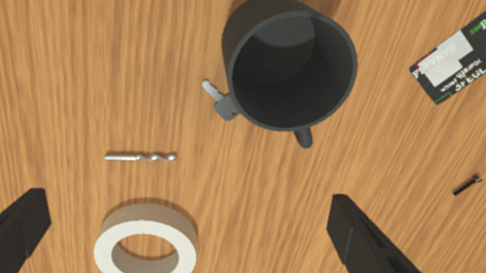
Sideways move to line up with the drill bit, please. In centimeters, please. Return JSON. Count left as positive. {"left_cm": 6.4}
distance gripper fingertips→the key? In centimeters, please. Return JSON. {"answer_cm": 18.1}
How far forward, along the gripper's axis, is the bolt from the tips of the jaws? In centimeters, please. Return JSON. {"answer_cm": 18.8}
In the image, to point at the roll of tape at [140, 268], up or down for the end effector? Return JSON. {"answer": "down"}
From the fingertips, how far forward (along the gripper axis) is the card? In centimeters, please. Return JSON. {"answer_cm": 17.9}
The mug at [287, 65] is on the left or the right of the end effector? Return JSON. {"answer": "right"}
